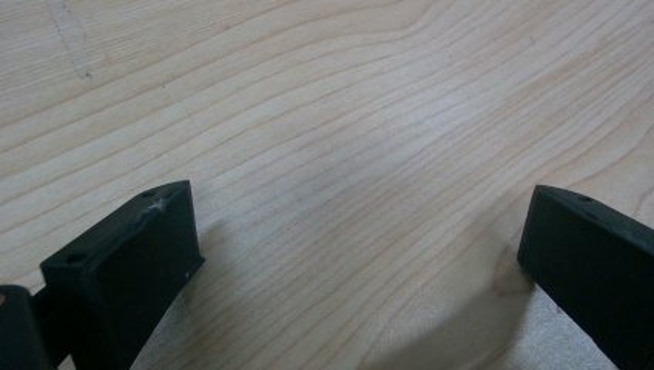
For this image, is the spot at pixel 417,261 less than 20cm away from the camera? yes
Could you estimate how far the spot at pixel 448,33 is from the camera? 15.7cm
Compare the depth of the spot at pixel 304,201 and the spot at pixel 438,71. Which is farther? the spot at pixel 438,71
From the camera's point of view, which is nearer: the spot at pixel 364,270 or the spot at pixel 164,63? the spot at pixel 364,270
